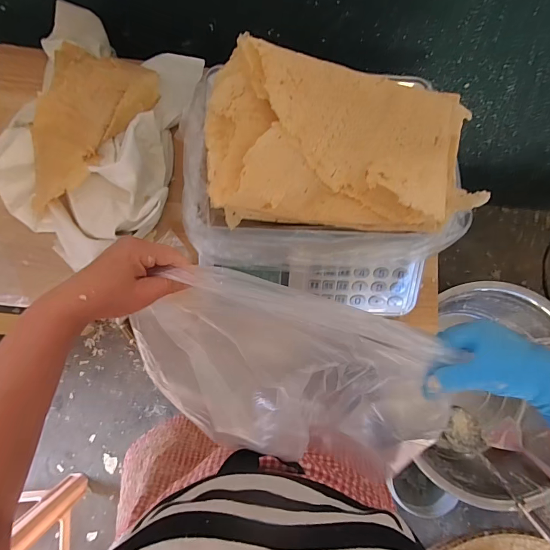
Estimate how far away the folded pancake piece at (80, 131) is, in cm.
53.7
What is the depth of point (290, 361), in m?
0.335
